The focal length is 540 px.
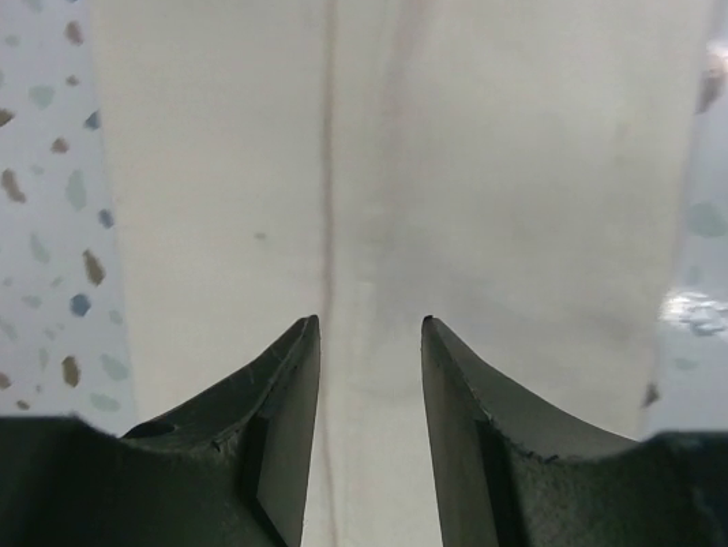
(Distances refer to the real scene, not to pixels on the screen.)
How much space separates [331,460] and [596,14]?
22.9 cm

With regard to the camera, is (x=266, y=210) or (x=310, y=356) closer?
(x=310, y=356)

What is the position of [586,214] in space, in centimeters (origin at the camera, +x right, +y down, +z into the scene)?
(8.6, -2.3, 20.4)

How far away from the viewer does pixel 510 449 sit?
6.1 centimetres

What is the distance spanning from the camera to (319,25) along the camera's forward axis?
0.214 metres

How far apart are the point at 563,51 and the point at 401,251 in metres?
0.099

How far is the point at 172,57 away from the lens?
0.780ft

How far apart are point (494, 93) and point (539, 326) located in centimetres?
9.6

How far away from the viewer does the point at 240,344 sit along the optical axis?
27.1cm

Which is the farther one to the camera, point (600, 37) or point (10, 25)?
point (10, 25)

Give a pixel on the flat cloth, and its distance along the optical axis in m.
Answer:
[472,135], 0.208 m

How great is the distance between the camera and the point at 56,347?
0.313 meters

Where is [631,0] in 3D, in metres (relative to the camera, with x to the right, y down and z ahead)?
(0.092, -0.094, 0.179)

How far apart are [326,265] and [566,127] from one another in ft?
0.378

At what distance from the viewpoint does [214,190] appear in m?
0.250

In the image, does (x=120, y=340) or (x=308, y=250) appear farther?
(x=120, y=340)

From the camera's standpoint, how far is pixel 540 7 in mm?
188

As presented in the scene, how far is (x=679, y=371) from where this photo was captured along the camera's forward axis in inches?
8.26
